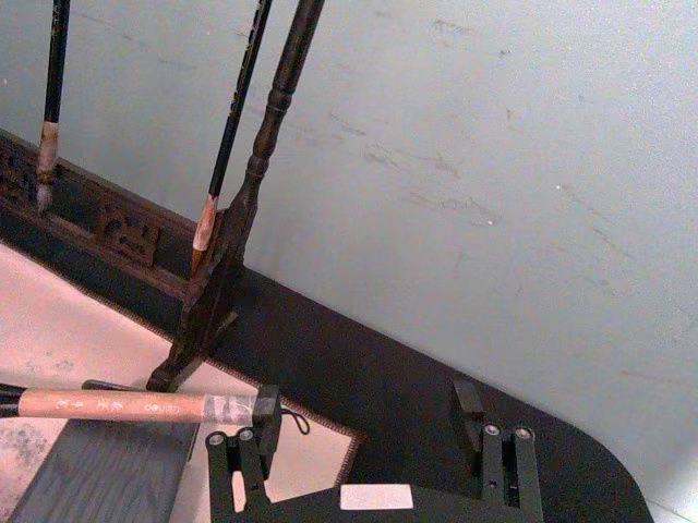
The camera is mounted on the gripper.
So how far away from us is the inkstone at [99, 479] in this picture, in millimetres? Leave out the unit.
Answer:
187
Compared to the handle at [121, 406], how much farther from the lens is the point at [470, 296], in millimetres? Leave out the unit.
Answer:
225
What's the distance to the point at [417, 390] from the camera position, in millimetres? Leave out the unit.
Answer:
395
